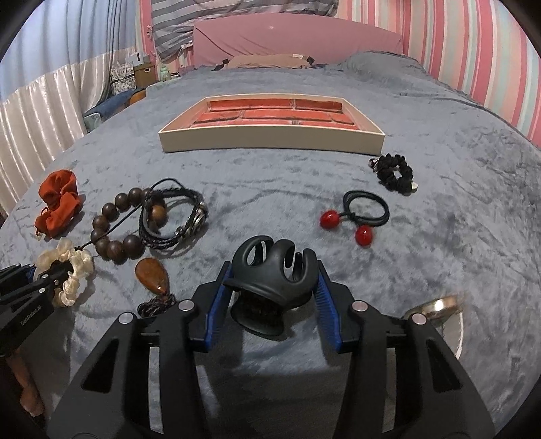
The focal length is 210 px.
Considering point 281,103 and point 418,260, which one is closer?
point 418,260

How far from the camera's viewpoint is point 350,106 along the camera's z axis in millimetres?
377

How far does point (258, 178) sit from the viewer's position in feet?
0.738

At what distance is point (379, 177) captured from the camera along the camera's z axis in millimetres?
232

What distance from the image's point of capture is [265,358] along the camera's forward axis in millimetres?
102

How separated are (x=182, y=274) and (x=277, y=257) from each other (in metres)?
0.088

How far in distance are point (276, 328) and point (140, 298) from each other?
10.5 cm

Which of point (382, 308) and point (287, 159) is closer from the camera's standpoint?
point (382, 308)

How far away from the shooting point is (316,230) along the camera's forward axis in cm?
17.5

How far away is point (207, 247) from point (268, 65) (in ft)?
5.365

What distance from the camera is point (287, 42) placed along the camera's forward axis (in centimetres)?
137.1

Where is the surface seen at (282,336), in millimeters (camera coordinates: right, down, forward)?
(7, 75, 113)

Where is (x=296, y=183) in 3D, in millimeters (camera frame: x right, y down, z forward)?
(27, -33, 217)

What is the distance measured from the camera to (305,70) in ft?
3.626

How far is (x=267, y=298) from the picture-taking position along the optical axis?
0.287ft

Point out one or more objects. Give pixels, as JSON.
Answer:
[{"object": "black scrunchie", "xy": [394, 172]}, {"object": "red-bead hair tie", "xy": [358, 216]}]

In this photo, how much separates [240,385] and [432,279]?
171 mm

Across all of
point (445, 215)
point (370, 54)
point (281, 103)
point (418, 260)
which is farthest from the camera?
point (370, 54)
